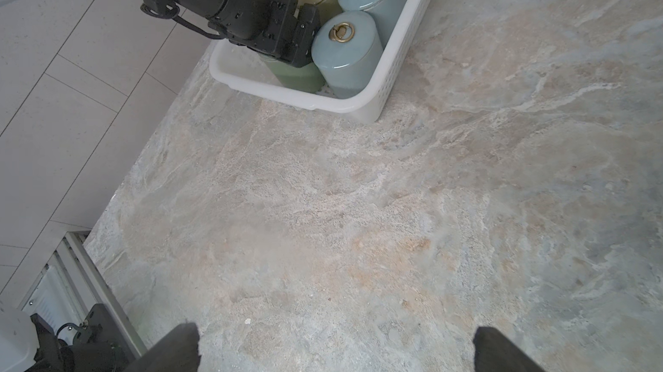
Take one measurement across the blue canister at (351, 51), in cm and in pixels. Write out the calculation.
Real size ≈ 7.6 cm
Edge pixels: (320, 71), (378, 35)
Apparent size = √((378 − 320)² + (71 − 35)²) = 68 px
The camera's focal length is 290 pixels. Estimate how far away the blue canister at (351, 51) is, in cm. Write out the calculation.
Depth = focal length × real size ÷ apparent size = 290 × 7.6 ÷ 68 = 32.4 cm
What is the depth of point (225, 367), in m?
0.369
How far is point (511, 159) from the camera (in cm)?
31.1
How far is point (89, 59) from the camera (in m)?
0.542
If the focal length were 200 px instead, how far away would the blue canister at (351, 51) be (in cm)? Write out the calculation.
Depth = focal length × real size ÷ apparent size = 200 × 7.6 ÷ 68 = 22.4 cm
